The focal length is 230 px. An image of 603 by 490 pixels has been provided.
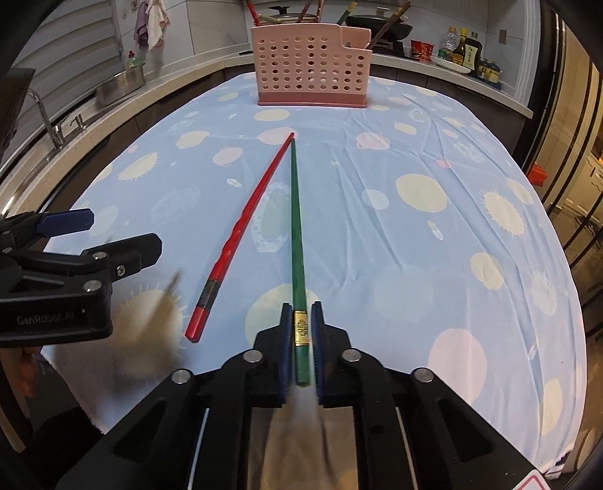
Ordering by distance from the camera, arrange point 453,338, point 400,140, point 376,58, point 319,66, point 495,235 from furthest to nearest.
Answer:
point 376,58
point 319,66
point 400,140
point 495,235
point 453,338

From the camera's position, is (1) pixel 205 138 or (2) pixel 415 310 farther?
(1) pixel 205 138

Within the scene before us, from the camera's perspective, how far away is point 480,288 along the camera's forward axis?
12.9 cm

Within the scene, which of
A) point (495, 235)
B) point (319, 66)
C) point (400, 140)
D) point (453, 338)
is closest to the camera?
point (453, 338)

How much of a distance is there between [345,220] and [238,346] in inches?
4.41

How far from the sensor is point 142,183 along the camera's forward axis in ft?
0.70

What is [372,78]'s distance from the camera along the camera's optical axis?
1.468ft

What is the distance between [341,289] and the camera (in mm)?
136

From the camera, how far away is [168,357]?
0.11 metres

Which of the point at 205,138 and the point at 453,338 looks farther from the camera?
the point at 205,138

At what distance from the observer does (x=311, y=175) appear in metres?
0.20

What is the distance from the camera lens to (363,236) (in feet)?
0.52

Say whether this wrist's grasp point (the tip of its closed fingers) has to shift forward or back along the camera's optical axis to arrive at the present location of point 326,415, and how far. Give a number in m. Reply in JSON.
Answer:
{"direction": "back", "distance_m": 0.035}

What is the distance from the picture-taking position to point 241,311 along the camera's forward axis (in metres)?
0.13

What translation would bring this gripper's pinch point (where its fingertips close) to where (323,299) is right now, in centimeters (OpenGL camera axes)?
(1.0, 1.0, -0.4)

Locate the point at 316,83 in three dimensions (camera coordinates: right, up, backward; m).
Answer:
(0.021, 0.264, -0.294)

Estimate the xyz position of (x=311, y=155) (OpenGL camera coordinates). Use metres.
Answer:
(0.008, 0.098, -0.220)

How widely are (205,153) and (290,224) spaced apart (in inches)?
6.13

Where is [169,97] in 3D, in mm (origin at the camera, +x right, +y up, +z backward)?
(-397, 464, -491)

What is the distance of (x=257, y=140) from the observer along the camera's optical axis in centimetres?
24.7

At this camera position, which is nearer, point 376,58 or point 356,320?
point 356,320

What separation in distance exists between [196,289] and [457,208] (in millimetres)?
221

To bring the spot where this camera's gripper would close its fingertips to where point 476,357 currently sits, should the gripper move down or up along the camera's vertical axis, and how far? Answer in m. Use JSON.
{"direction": "down", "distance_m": 0.026}

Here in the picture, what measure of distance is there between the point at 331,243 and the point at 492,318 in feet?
0.42

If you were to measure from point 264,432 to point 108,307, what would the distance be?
90 millimetres

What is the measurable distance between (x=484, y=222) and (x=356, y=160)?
0.14m

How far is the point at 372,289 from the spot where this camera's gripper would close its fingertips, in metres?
0.04
